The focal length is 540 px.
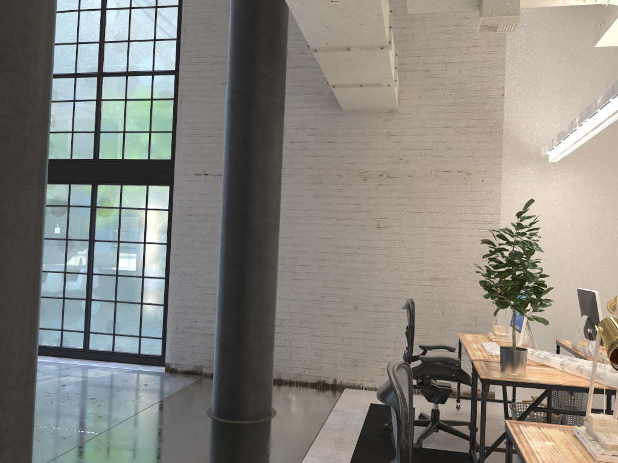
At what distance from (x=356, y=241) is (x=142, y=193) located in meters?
2.80

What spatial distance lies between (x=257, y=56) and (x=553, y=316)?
3783 mm

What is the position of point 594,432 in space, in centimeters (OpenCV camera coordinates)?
(110, 75, 207)

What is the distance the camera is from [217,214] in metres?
6.10

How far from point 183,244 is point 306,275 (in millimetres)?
1487

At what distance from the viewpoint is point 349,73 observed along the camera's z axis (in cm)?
462

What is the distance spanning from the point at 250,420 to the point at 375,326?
179 centimetres

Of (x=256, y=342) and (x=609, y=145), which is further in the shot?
(x=609, y=145)

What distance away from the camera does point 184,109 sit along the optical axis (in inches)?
245

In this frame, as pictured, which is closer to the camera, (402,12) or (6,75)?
(6,75)

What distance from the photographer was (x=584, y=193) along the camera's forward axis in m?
5.32

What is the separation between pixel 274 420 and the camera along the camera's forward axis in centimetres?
455

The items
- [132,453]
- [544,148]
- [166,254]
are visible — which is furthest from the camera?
[166,254]

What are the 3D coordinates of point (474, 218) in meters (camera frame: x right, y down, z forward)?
(1.71, -0.22, 5.52)

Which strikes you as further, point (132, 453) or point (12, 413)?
point (132, 453)

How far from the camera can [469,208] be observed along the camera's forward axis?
18.2 ft

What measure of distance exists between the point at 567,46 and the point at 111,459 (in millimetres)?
5512

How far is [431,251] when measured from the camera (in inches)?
220

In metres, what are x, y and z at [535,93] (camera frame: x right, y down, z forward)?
(2.30, -1.49, 5.44)

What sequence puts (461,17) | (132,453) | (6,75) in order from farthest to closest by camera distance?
1. (461,17)
2. (132,453)
3. (6,75)

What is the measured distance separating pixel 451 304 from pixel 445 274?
311mm

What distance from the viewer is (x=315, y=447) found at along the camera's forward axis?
394 cm

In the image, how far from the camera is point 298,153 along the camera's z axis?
5.93 m
